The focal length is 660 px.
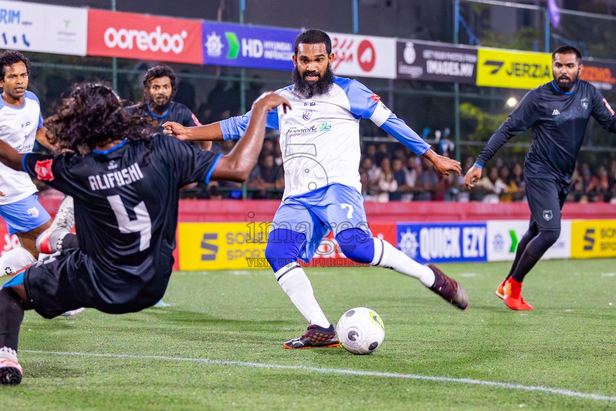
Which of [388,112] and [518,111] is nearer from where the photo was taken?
[388,112]

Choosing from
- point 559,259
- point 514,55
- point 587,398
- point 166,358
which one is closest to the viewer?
point 587,398

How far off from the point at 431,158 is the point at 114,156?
227cm

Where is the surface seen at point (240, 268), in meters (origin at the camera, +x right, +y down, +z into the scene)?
(-1.26, 1.18, 12.34)

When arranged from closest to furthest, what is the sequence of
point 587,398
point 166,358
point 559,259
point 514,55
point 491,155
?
point 587,398, point 166,358, point 491,155, point 559,259, point 514,55

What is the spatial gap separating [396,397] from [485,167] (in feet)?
52.6

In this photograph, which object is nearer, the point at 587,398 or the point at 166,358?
the point at 587,398

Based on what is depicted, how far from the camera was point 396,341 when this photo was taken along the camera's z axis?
15.8 ft

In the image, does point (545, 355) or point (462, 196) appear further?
point (462, 196)

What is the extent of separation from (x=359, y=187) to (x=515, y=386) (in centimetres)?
186

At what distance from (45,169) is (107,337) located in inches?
77.8

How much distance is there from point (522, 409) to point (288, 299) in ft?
15.9

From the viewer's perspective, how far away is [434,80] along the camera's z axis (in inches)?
665

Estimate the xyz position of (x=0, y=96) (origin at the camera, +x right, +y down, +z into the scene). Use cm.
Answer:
(-272, -97, 582)

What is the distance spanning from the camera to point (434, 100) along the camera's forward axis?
18.0 m

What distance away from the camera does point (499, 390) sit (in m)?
3.33

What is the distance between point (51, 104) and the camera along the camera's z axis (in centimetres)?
1334

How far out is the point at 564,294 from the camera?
8.13 meters

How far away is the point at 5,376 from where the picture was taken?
342 cm

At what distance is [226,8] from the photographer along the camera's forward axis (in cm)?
1531

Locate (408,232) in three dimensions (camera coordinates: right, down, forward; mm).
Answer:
(2069, 555, 13508)

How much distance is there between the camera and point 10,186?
19.0 ft

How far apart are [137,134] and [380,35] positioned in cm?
1519
